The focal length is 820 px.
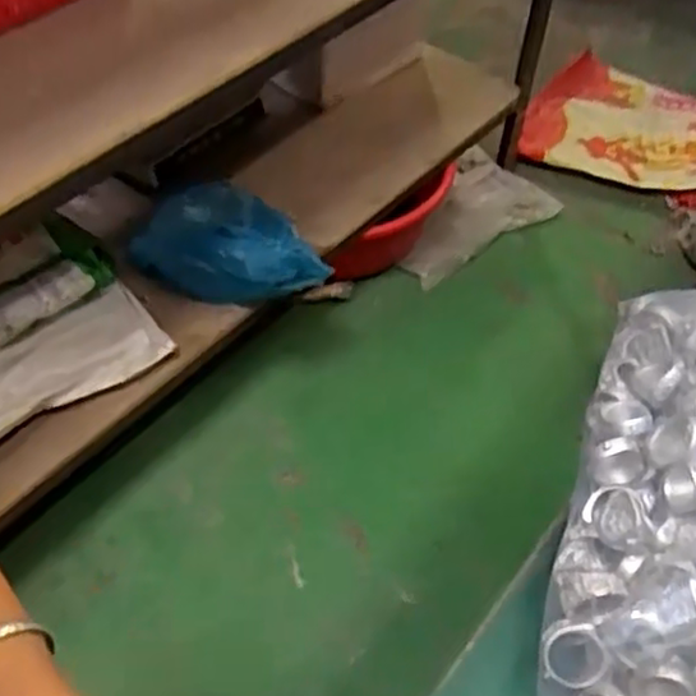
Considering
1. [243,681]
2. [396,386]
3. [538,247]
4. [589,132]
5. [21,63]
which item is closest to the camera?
[21,63]

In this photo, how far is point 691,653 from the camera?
1.087 feet

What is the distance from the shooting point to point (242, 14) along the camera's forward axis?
3.161ft

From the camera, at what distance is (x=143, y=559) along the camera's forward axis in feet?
3.83

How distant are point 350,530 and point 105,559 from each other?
14.22 inches

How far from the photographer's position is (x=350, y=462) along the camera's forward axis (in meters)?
1.22

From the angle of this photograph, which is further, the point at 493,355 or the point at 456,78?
the point at 456,78

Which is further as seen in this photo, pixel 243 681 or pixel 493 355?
pixel 493 355

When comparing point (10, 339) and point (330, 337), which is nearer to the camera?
point (10, 339)

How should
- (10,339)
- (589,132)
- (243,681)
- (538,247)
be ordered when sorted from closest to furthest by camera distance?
(10,339) < (243,681) < (538,247) < (589,132)

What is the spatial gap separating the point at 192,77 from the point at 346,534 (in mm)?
643

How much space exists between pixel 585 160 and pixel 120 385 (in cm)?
107.4

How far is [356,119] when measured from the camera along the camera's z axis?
1386 mm

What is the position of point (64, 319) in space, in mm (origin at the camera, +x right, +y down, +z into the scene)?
(-380, -38, 1073)

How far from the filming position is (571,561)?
374 millimetres

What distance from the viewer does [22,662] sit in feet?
0.99

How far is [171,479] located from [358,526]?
304mm

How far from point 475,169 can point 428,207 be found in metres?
0.29

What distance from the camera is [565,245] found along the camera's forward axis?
1.57m

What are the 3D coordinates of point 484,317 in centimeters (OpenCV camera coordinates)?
(23.0, -5.1, 143.0)

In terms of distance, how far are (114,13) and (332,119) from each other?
0.51m

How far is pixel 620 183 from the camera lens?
1640 millimetres

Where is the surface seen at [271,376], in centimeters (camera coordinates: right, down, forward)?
(-12.4, 4.6, 131.8)
